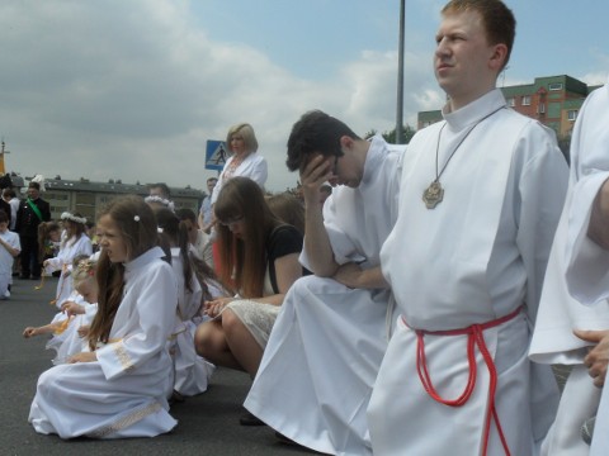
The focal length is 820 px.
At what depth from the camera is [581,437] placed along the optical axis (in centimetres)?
163

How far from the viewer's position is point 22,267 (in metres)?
18.1

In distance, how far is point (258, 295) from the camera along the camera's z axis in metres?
4.93

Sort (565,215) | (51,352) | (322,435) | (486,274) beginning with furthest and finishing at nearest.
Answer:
(51,352) → (322,435) → (486,274) → (565,215)

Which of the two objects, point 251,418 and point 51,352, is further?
point 51,352

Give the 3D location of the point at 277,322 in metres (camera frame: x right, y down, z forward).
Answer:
(-0.14, 0.47, 4.07)

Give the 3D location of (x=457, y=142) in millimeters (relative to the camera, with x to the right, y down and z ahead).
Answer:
(489, -274, 2608)

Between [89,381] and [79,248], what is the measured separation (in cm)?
671

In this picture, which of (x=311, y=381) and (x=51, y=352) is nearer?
(x=311, y=381)

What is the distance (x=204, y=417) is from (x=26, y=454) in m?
1.15

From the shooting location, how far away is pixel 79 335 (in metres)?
5.29

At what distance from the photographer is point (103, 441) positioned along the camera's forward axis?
442 cm

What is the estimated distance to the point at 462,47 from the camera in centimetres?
256

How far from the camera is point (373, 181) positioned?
3.68 meters

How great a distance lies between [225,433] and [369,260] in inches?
55.4

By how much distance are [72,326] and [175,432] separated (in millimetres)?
1371

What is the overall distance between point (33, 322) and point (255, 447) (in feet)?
20.8

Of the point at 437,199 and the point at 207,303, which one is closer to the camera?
the point at 437,199

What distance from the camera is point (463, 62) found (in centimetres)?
257

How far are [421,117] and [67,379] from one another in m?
67.4

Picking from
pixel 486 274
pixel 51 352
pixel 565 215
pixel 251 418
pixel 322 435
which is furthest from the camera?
pixel 51 352

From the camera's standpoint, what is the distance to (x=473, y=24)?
100 inches

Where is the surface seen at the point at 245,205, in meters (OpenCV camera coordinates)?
(-0.34, -0.13, 4.78)
